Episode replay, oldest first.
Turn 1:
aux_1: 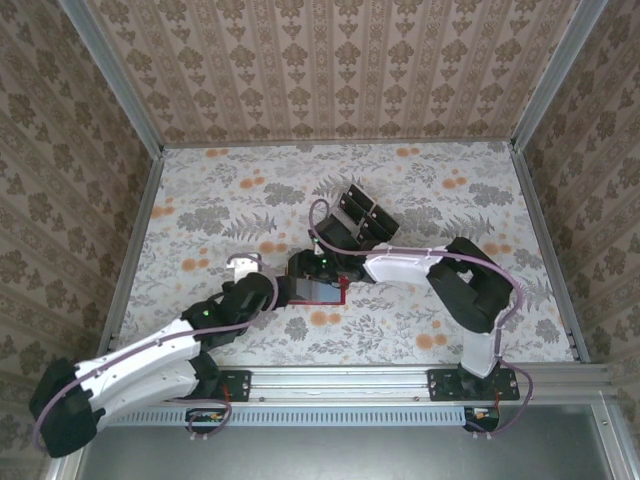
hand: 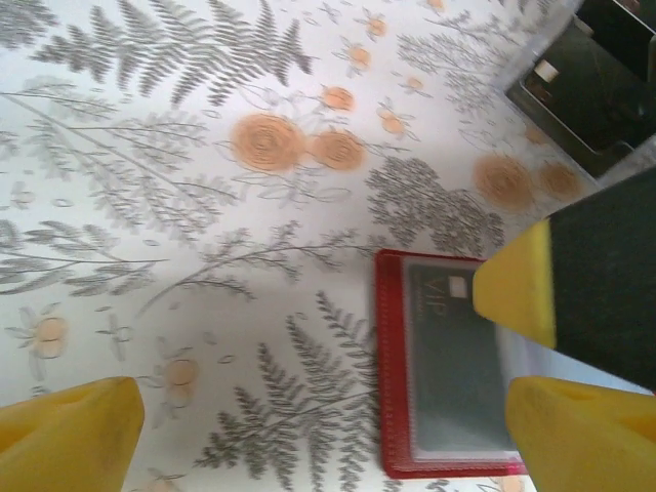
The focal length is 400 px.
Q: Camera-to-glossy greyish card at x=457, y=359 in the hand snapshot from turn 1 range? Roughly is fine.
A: 190 millimetres
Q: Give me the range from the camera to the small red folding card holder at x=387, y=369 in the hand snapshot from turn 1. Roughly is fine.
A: 184 millimetres
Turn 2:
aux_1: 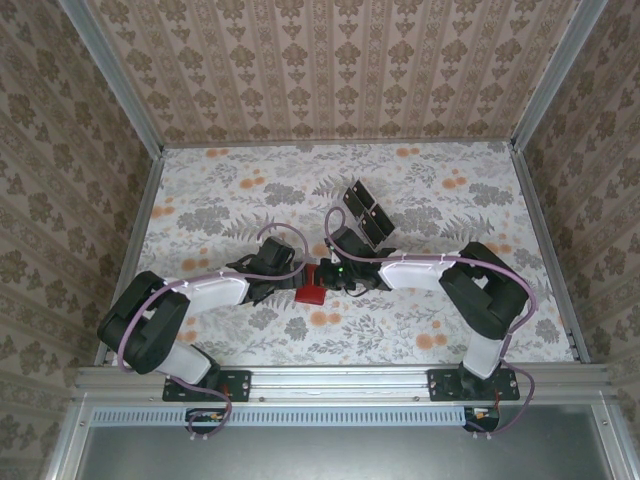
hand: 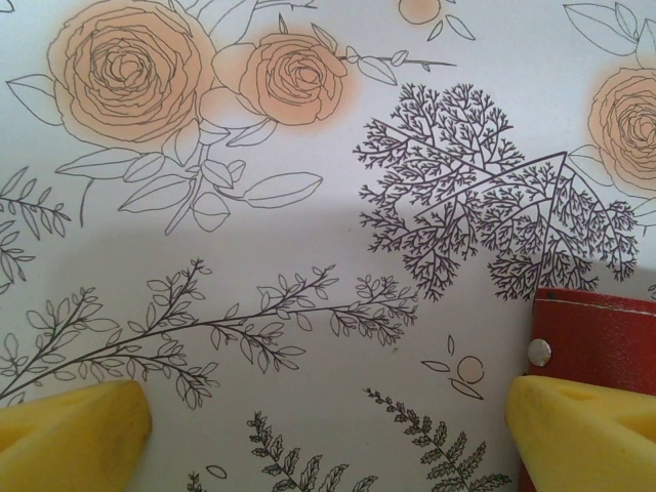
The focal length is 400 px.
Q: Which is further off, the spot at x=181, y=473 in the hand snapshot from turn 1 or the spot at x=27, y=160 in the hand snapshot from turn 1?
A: The spot at x=27, y=160 in the hand snapshot from turn 1
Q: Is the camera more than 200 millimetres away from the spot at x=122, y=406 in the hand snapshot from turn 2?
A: No
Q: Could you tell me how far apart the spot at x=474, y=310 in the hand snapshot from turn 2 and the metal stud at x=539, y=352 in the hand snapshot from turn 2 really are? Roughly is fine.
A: 18 millimetres
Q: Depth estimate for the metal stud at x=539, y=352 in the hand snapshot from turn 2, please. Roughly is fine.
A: 97 millimetres
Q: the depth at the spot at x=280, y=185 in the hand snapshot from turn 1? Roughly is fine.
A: 218 millimetres
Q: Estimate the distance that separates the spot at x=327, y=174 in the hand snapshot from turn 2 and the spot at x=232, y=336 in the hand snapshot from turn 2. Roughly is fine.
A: 48 millimetres
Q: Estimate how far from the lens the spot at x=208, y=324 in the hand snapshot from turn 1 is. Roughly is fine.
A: 182 millimetres
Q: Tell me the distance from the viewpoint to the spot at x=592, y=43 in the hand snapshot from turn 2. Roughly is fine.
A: 119 millimetres
